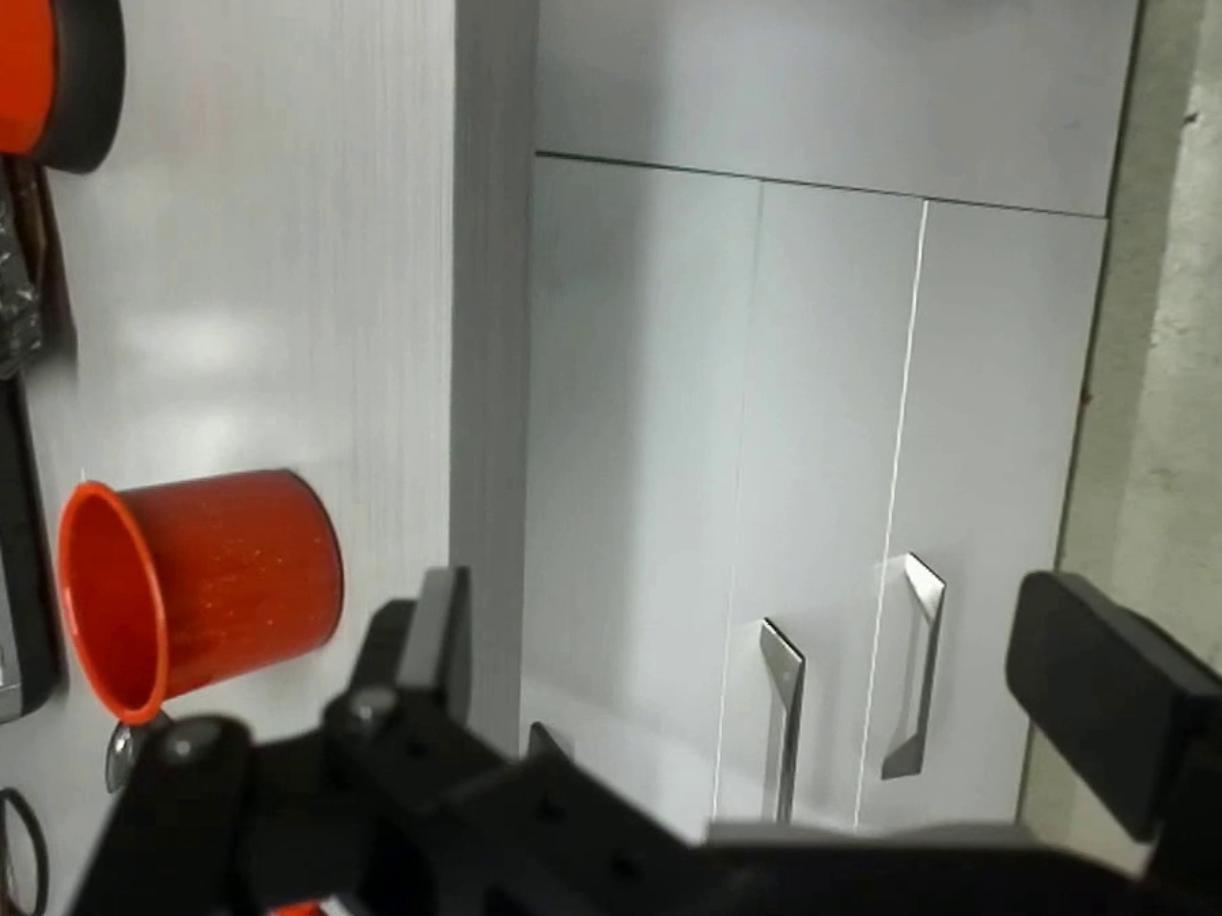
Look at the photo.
**Question:** Does the red cup near (249, 576) measure less than 6 cm from side to side?
**Answer:** No.

**Question:** Could you estimate how far the red cup near (249, 576) is from the camera? Use centimeters. Tell me briefly.
**Answer:** Roughly 36.5 cm.

**Question:** How long is the red cup near (249, 576) physically? Use centimeters. Answer in a sentence.
**Answer:** It's about 11.1 cm long.

